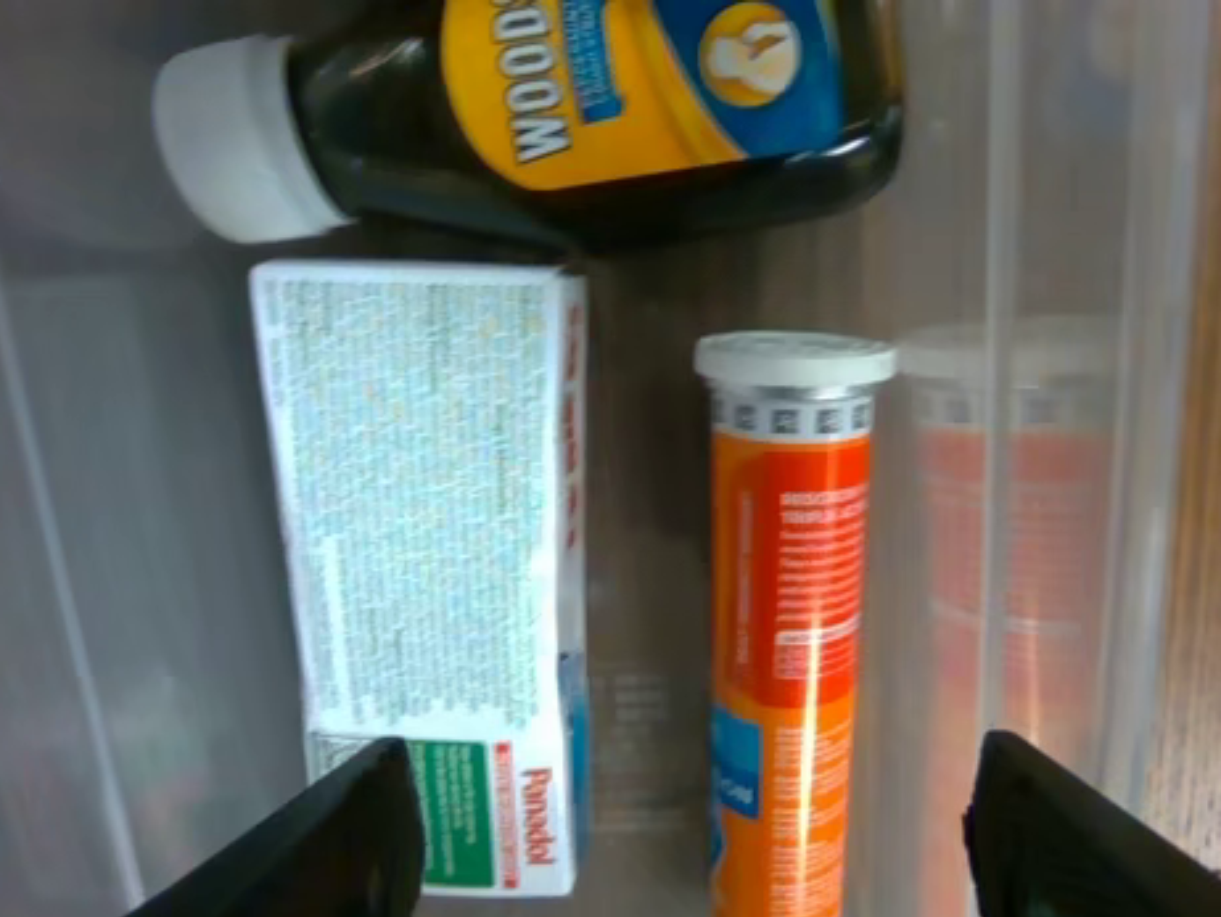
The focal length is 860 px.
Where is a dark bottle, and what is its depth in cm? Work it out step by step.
Location: (574, 122)
Edge pixels: (157, 125), (899, 125)
Apparent span = 899 - 157 = 742 px
Physical span: about 11.7 cm
Depth = focal length * physical span / apparent span = 860 * 11.7 / 742 = 13.6 cm
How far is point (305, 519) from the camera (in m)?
0.153
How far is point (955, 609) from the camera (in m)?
0.183
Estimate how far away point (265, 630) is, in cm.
19.3
